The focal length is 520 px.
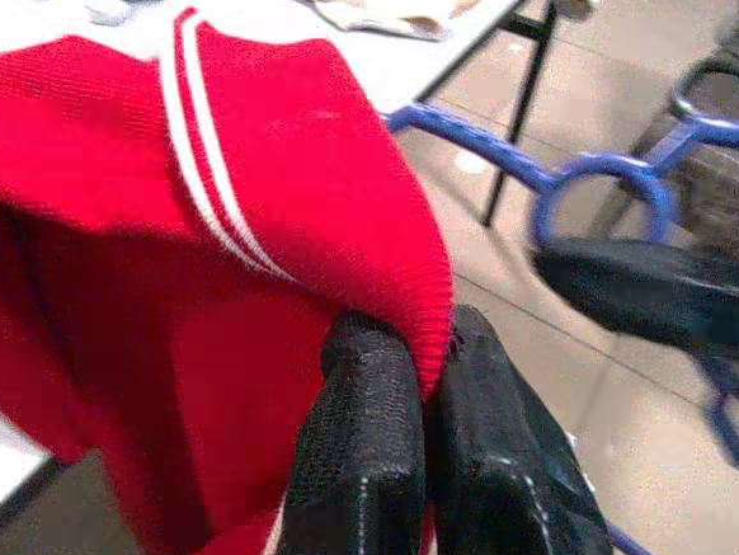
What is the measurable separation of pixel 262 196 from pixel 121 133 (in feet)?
0.14

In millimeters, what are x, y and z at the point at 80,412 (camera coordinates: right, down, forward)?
(-118, 55, 209)

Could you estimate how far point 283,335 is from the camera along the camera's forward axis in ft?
0.36

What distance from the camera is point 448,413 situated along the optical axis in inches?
2.57

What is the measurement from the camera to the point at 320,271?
83mm

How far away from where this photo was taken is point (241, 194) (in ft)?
0.30

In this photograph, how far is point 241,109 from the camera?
0.10 metres

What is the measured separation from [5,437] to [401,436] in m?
0.23

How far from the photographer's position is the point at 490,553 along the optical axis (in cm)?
5.8

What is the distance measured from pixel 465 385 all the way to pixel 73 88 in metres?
0.10

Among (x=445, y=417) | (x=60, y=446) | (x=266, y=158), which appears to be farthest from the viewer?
(x=60, y=446)

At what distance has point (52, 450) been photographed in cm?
21.2

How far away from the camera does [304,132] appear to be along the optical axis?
0.311ft

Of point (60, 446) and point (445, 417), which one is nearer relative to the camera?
point (445, 417)

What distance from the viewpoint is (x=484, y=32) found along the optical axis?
0.43 m

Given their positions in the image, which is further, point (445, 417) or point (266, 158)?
point (266, 158)

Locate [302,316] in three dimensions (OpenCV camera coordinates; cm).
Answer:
(-1.3, 0.8, 10.4)

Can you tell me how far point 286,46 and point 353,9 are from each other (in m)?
0.33

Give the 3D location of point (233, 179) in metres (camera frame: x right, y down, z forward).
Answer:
(-0.024, -0.017, 0.092)

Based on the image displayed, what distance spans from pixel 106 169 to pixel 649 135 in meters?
0.94

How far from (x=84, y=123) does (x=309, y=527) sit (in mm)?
100

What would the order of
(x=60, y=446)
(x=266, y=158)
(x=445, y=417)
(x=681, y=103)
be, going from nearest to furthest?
(x=445, y=417), (x=266, y=158), (x=60, y=446), (x=681, y=103)

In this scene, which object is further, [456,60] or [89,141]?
[456,60]
